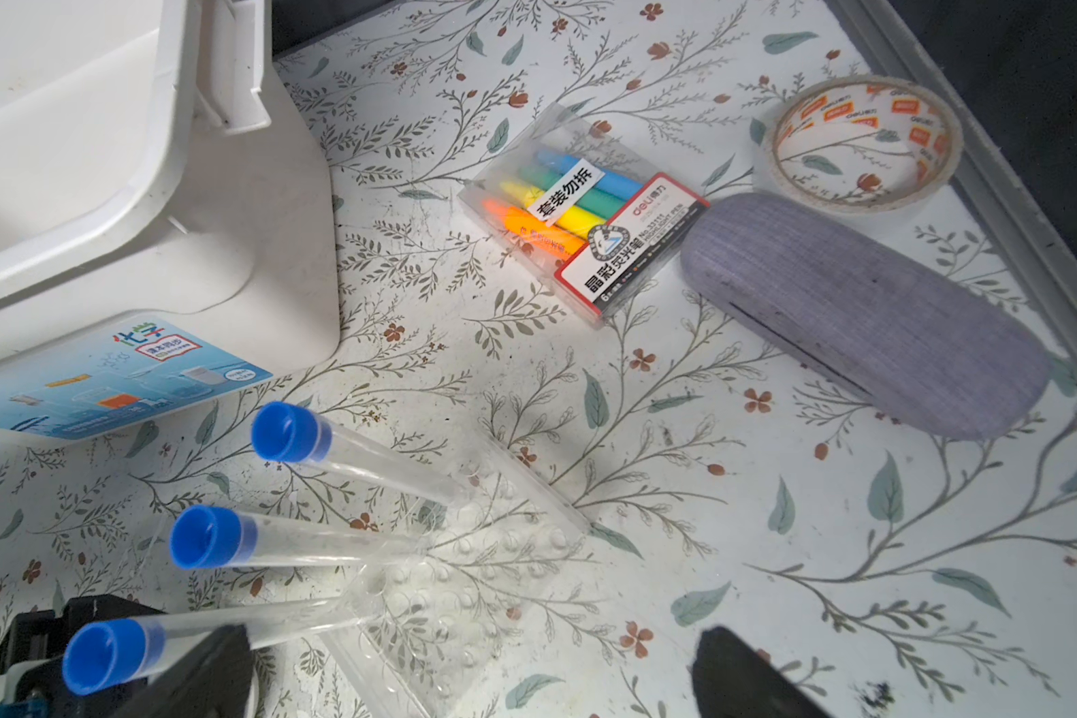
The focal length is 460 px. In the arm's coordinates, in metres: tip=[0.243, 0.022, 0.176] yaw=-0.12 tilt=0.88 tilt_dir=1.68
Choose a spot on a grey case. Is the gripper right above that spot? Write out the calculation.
Grey case: pixel (912, 343)
Where the gripper would land: (551, 613)
Gap right in the image ≈ 0.170 m
Gap up in the image ≈ 0.104 m
Image right, in the arm's axes = (cos(yaw), sin(yaw)) = (cos(-0.12), sin(-0.12)) = (0.993, -0.120)
Image up, in the arm's axes = (-sin(yaw), cos(yaw)) = (0.120, 0.993)
Move = gap right × image right + gap up × image up = 0.170 × (0.993, -0.120) + 0.104 × (0.120, 0.993) = (0.181, 0.083) m
New position = tip + move = (0.243, 0.022) + (0.181, 0.083) = (0.424, 0.105) m
Distance to move = √(0.181² + 0.083²) = 0.199 m
Lined up (within 0.02 m)? 0.199 ≥ 0.02, so no
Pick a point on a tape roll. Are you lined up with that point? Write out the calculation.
Tape roll: pixel (862, 148)
Where the gripper would land: (551, 613)
Gap right in the image ≈ 0.202 m
Gap up in the image ≈ 0.238 m
Image right, in the arm's axes = (cos(yaw), sin(yaw)) = (cos(-0.12), sin(-0.12)) = (0.993, -0.120)
Image up, in the arm's axes = (-sin(yaw), cos(yaw)) = (0.120, 0.993)
Move = gap right × image right + gap up × image up = 0.202 × (0.993, -0.120) + 0.238 × (0.120, 0.993) = (0.229, 0.212) m
New position = tip + move = (0.243, 0.022) + (0.229, 0.212) = (0.472, 0.234) m
Distance to move = √(0.229² + 0.212²) = 0.312 m
Lined up (within 0.02 m)? 0.312 ≥ 0.02, so no
